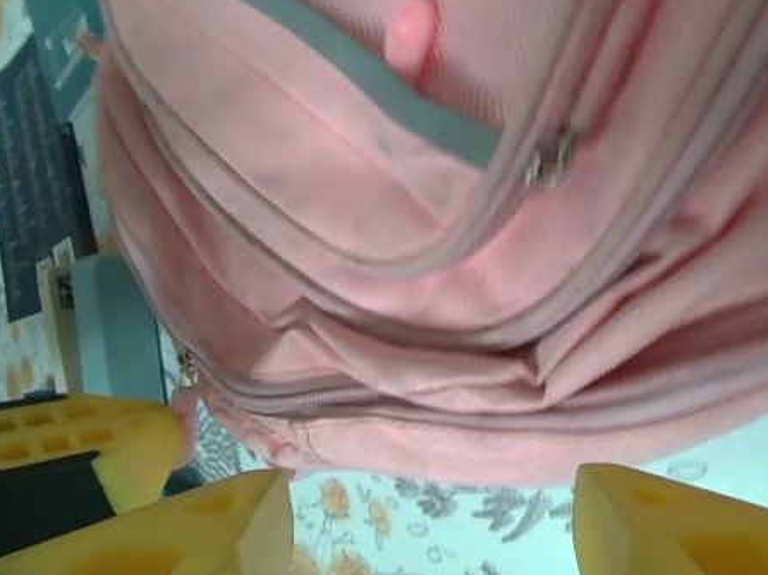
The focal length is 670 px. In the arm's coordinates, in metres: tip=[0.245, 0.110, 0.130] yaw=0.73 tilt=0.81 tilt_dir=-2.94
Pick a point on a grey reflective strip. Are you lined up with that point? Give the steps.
Grey reflective strip: pixel (451, 131)
Where the gripper would land, going straight down: (673, 373)
Error right in the image ≈ -0.041 m
Error up in the image ≈ 0.057 m
Image right, in the arm's axes = (cos(yaw), sin(yaw)) = (cos(0.73), sin(0.73)) = (0.745, 0.667)
Image up, in the arm's axes = (-sin(yaw), cos(yaw)) = (-0.667, 0.745)
Move = error right × image right + error up × image up = -0.041 × (0.745, 0.667) + 0.057 × (-0.667, 0.745) = (-0.069, 0.015) m
Target = tip + move = (0.245, 0.110) + (-0.069, 0.015) = (0.176, 0.125) m
Distance to move = √((-0.069)² + 0.015²) = 0.071 m
Lined up (within 0.02 m)? 0.071 ≥ 0.02, so no
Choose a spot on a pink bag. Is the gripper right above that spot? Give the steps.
Pink bag: pixel (531, 155)
Where the gripper would land, going straight down: (673, 373)
Error right in the image ≈ -0.023 m
Error up in the image ≈ 0.050 m
Image right, in the arm's axes = (cos(yaw), sin(yaw)) = (cos(0.73), sin(0.73)) = (0.745, 0.667)
Image up, in the arm's axes = (-sin(yaw), cos(yaw)) = (-0.667, 0.745)
Move = error right × image right + error up × image up = -0.023 × (0.745, 0.667) + 0.050 × (-0.667, 0.745) = (-0.050, 0.022) m
Target = tip + move = (0.245, 0.110) + (-0.050, 0.022) = (0.195, 0.132) m
Distance to move = √((-0.050)² + 0.022²) = 0.055 m
Lined up (within 0.02 m)? 0.055 ≥ 0.02, so no
